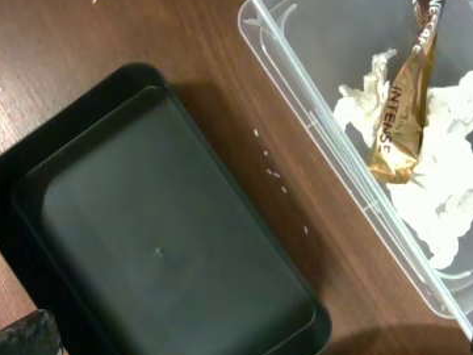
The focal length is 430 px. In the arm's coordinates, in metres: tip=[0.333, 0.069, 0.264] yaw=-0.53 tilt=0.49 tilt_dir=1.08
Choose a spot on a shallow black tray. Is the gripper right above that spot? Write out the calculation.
Shallow black tray: at (142, 251)
Where the gripper would land: (274, 230)
Error right in the image ≈ -0.115 m
Error up in the image ≈ -0.020 m
Image right, in the arm's axes = (cos(yaw), sin(yaw)) = (cos(-0.53), sin(-0.53)) = (0.863, -0.506)
Image up, in the arm's axes = (-sin(yaw), cos(yaw)) = (0.506, 0.863)
Move = error right * image right + error up * image up = -0.115 * (0.863, -0.506) + (-0.020) * (0.506, 0.863) = (-0.109, 0.041) m
New position = tip + move = (0.333, 0.069) + (-0.109, 0.041) = (0.224, 0.110) m
Distance to move = sqrt((-0.109)^2 + 0.041^2) = 0.116 m
Lined up (within 0.02 m)? 0.116 >= 0.02, so no
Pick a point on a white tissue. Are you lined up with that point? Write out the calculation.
White tissue: at (451, 191)
Where the gripper would land: (274, 230)
Error right in the image ≈ 0.141 m
Error up in the image ≈ 0.035 m
Image right, in the arm's axes = (cos(yaw), sin(yaw)) = (cos(-0.53), sin(-0.53)) = (0.863, -0.506)
Image up, in the arm's axes = (-sin(yaw), cos(yaw)) = (0.506, 0.863)
Move = error right * image right + error up * image up = 0.141 * (0.863, -0.506) + 0.035 * (0.506, 0.863) = (0.139, -0.041) m
New position = tip + move = (0.333, 0.069) + (0.139, -0.041) = (0.472, 0.028) m
Distance to move = sqrt(0.139^2 + (-0.041)^2) = 0.145 m
Lined up (within 0.02 m)? 0.145 >= 0.02, so no
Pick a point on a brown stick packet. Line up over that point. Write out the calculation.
Brown stick packet: at (393, 159)
Where the gripper would land: (274, 230)
Error right in the image ≈ 0.093 m
Error up in the image ≈ 0.059 m
Image right, in the arm's axes = (cos(yaw), sin(yaw)) = (cos(-0.53), sin(-0.53)) = (0.863, -0.506)
Image up, in the arm's axes = (-sin(yaw), cos(yaw)) = (0.506, 0.863)
Move = error right * image right + error up * image up = 0.093 * (0.863, -0.506) + 0.059 * (0.506, 0.863) = (0.110, 0.004) m
New position = tip + move = (0.333, 0.069) + (0.110, 0.004) = (0.443, 0.073) m
Distance to move = sqrt(0.110^2 + 0.004^2) = 0.110 m
Lined up already (within 0.02 m)? 0.110 >= 0.02, so no
